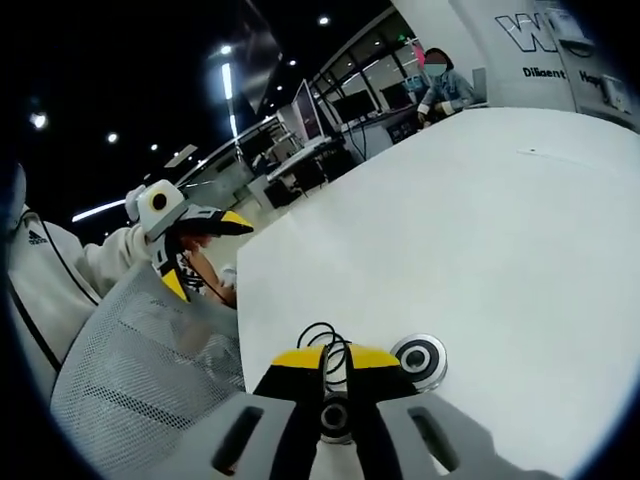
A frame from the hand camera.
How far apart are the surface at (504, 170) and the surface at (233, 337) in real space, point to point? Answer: 499 mm
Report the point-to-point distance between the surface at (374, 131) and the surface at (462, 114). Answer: 1280 mm
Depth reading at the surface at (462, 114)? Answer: 667 mm
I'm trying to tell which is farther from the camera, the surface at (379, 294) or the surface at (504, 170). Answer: The surface at (504, 170)
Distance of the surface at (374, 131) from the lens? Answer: 1821 mm
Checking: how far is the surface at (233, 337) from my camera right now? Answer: 270 mm
